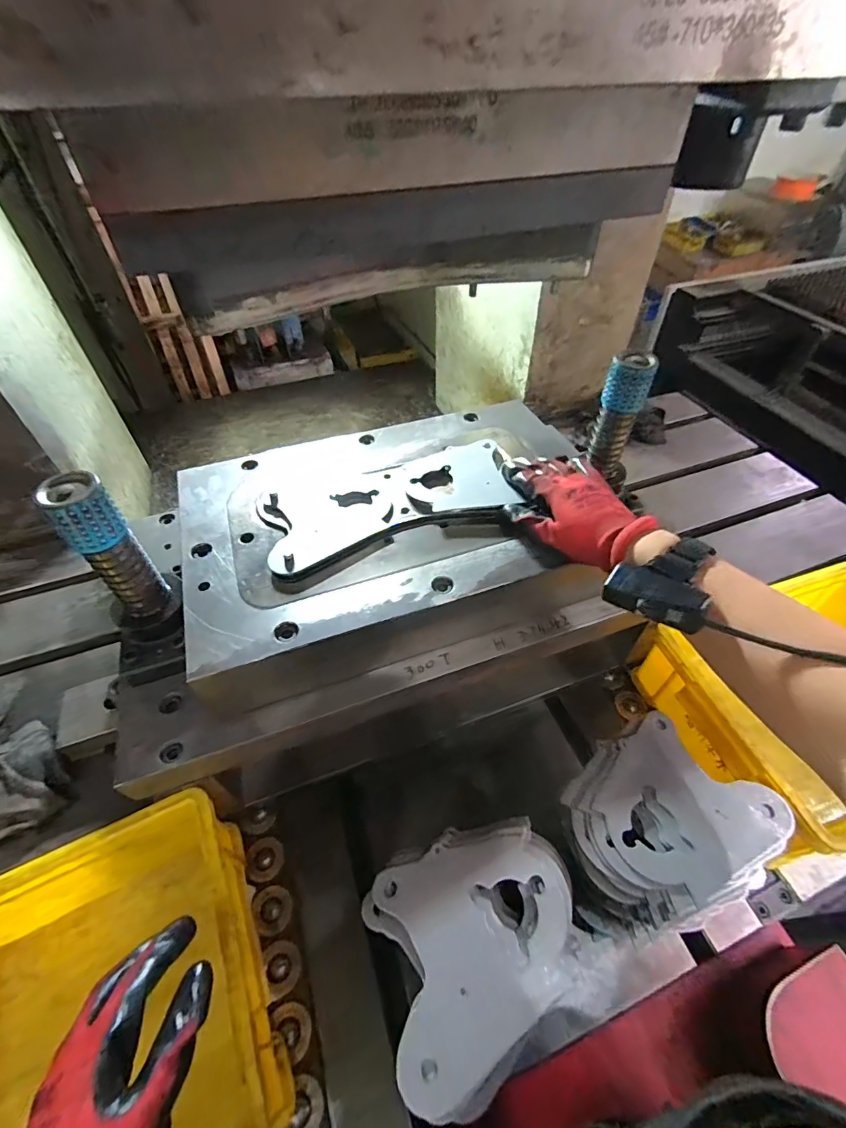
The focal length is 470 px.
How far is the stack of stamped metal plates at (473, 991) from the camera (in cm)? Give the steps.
Opposite edges: (467, 831), (467, 1123)
True size ≈ 22.0 cm
Size in the image = 1123 - 831 = 292 px
Depth = focal length · true size / size in the image = 470 · 22.0 / 292 = 35.4 cm
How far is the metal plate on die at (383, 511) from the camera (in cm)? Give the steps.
Opposite edges: (267, 563), (515, 488)
True size ≈ 29.2 cm
Size in the image = √((515 - 267)² + (563 - 488)²) = 259 px
Depth = focal length · true size / size in the image = 470 · 29.2 / 259 = 53.0 cm
